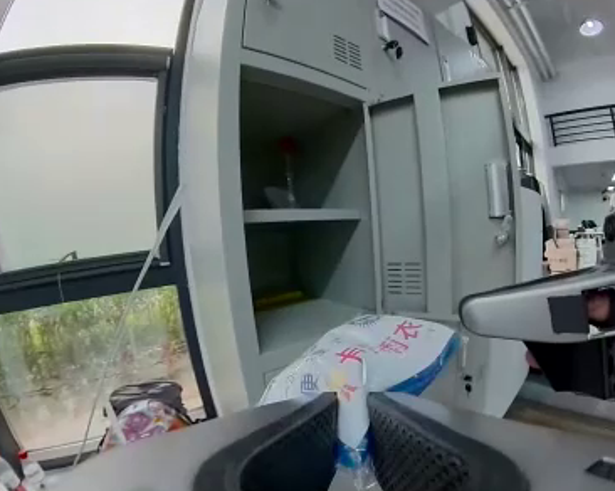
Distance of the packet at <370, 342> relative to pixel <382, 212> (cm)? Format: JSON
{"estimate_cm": 37.6}

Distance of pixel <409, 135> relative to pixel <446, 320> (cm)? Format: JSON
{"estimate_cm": 33.4}

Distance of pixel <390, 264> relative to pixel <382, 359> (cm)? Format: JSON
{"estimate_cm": 36.6}

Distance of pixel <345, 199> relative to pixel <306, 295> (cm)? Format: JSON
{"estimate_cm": 30.9}

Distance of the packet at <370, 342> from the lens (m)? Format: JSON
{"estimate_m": 0.121}

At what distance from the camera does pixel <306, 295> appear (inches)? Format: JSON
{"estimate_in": 28.4}

